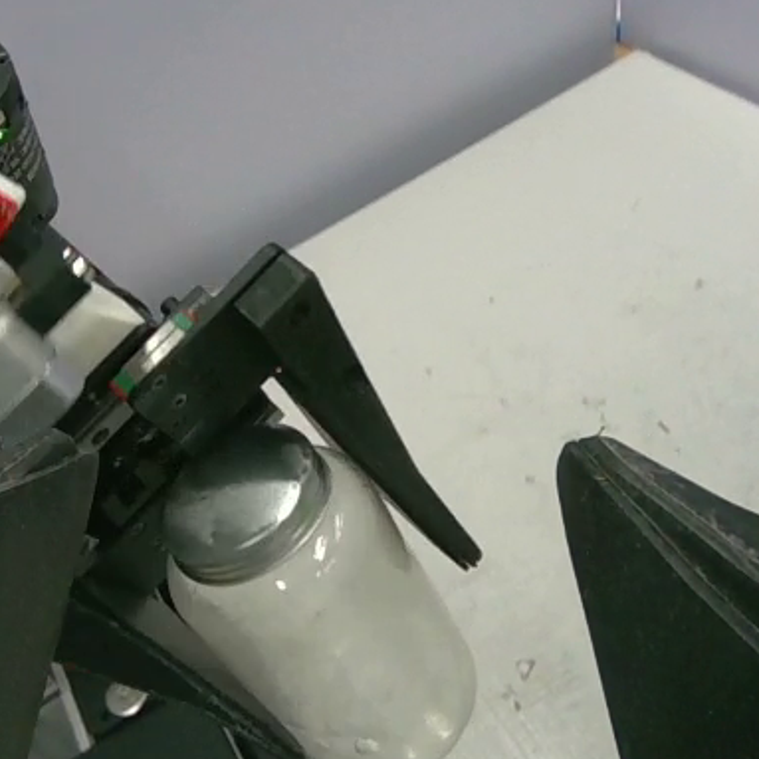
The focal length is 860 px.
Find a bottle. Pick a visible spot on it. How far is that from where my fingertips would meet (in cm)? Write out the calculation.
Where the fingertips would meet: pixel (321, 445), depth ≈ 14.9 cm
Bottle: pixel (300, 587), depth ≈ 24.3 cm
Forward = object depth − fingertip depth = 24.3 − 14.9 = 9.4 cm
Right of the fingertips ≈ -0.8 cm
Down from the fingertips ≈ 5.2 cm
Straight-line distance = √(forward² + right² + down²) = √(9.4² + (-0.8)² + 5.2²) = 10.8 cm
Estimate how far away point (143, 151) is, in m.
0.779
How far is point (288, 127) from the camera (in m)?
0.845
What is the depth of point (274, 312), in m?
0.233
